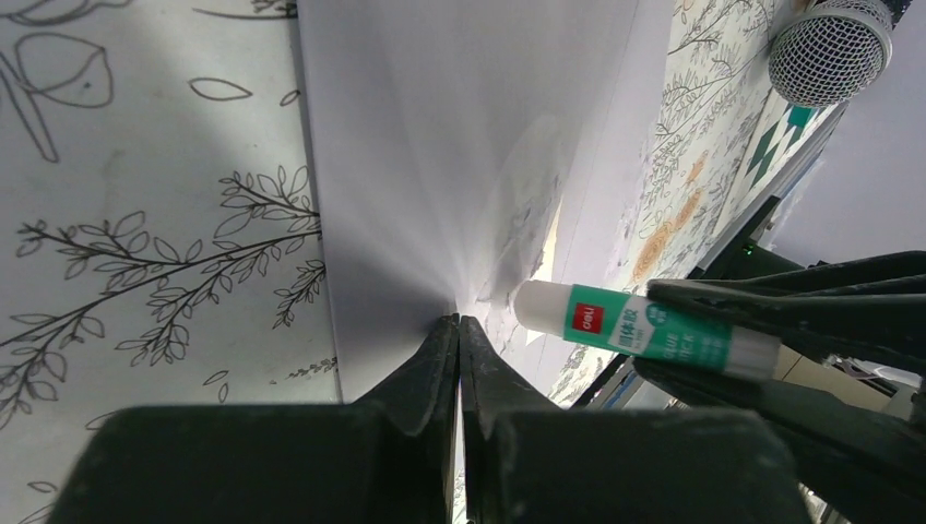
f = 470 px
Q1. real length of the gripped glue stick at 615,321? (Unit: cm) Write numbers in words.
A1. eight centimetres

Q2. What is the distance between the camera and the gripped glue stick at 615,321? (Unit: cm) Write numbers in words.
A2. fourteen centimetres

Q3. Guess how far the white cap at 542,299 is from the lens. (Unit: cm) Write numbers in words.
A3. fifteen centimetres

